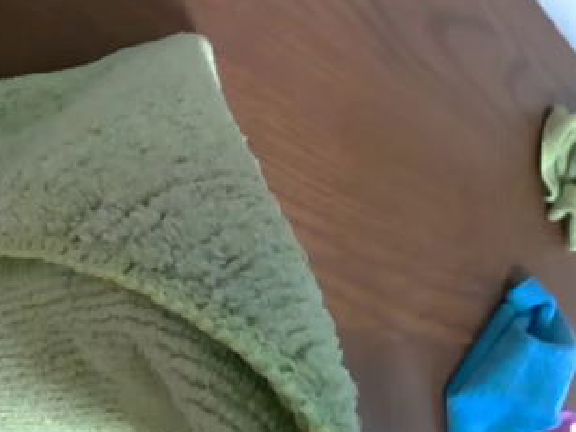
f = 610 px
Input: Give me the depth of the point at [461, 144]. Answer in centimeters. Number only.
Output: 52.2
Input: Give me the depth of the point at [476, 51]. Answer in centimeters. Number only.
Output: 52.6
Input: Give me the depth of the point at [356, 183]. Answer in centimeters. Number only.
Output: 42.3
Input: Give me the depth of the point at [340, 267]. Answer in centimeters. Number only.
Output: 41.9
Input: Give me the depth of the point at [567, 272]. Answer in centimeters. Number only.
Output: 72.6
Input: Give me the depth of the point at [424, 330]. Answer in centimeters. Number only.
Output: 50.5
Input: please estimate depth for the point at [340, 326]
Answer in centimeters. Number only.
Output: 42.3
